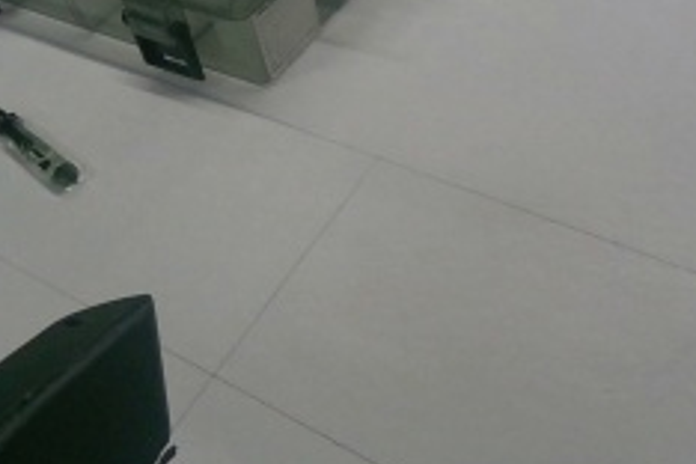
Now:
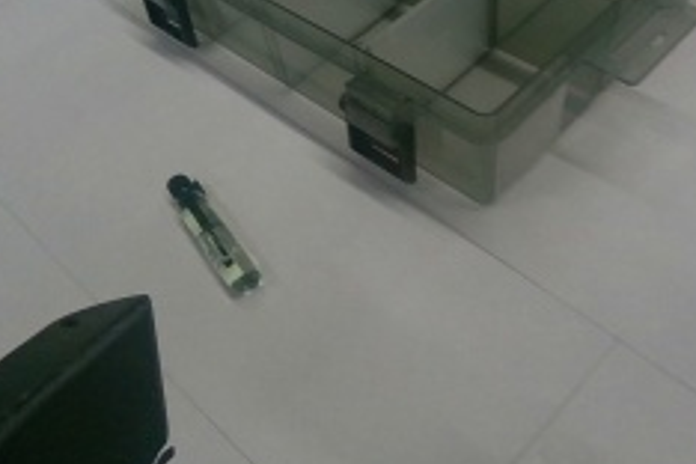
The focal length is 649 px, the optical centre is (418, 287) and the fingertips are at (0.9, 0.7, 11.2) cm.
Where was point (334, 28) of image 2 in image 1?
out of view
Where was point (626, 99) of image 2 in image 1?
out of view
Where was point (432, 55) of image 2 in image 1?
out of view
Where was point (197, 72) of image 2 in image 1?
[5, 35]
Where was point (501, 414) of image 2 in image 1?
[290, 226]
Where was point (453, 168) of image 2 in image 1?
[234, 61]
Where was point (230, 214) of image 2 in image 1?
[48, 134]
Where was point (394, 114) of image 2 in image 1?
[165, 15]
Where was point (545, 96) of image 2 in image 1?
out of view
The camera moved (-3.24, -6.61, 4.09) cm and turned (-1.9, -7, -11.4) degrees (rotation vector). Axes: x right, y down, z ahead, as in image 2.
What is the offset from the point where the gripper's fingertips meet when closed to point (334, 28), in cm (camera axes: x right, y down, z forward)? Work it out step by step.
In image 1: out of view, so can't triangulate
Depth by eye ≈ 24.3 cm
Right of the camera = (x - centre x) × depth / focal length = (334 - 418) × 24.3 / 649 = -3.1 cm
Down from the camera = (y - centre y) × depth / focal length = (28 - 287) × 24.3 / 649 = -9.7 cm
From the fingertips = (right, down, depth) - fingertips = (-3.1, -9.7, 24.3) - (0.9, 0.7, 11.2) = (-4.0, -10.4, 13.1) cm
Would closing now pinch that exact spot? no
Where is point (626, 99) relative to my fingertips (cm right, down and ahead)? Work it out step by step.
In image 1: out of view, so can't triangulate
Depth by eye ≈ 22.9 cm
Right of the camera = (x - centre x) × depth / focal length = (626 - 418) × 22.9 / 649 = 7.3 cm
Down from the camera = (y - centre y) × depth / focal length = (99 - 287) × 22.9 / 649 = -6.6 cm
From the fingertips = (right, down, depth) - fingertips = (7.3, -6.6, 22.9) - (0.9, 0.7, 11.2) = (6.4, -7.3, 11.7) cm
Would closing now pinch that exact spot? no
